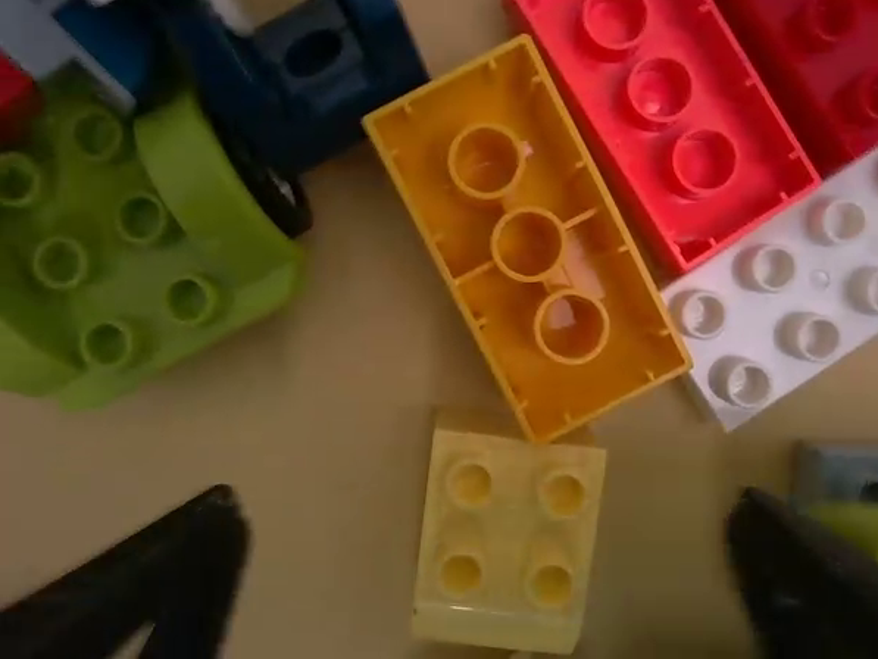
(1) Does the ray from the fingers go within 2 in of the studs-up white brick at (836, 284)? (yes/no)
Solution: No.
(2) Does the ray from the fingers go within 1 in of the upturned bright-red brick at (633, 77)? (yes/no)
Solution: No.
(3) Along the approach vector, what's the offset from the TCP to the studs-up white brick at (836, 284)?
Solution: 1.4 in.
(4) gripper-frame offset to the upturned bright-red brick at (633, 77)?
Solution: 1.2 in to the right, 2.5 in up and 2.0 in forward.
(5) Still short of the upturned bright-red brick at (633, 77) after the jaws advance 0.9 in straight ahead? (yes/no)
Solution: Yes.
